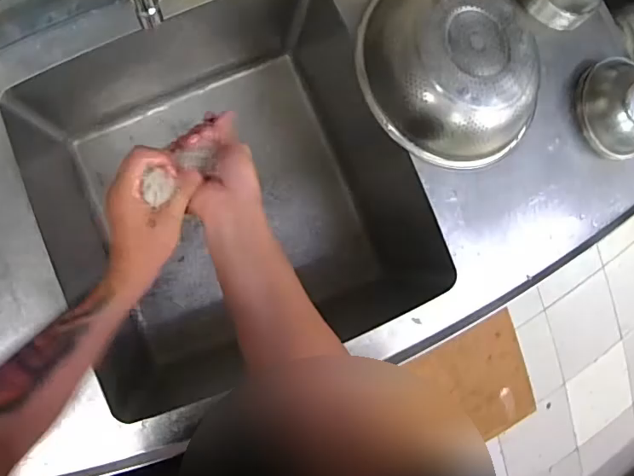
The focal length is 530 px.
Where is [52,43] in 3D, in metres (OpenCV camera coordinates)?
(-0.358, -0.264, 0.619)

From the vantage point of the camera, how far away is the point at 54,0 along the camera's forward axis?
58.5 cm

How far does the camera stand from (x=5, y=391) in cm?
39.6

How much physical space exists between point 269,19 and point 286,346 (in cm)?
70.1

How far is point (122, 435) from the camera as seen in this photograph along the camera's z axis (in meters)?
0.634

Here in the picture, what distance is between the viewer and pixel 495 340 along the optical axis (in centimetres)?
152.3

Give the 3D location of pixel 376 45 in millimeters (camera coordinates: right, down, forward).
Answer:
(85, -246, 657)

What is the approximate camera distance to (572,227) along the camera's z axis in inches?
28.99

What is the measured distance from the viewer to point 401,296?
0.999 meters

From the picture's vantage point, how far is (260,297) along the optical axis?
1.582ft

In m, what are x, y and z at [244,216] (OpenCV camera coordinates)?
(-0.071, -0.021, 0.508)

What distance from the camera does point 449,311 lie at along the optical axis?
704mm

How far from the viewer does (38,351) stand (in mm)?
423
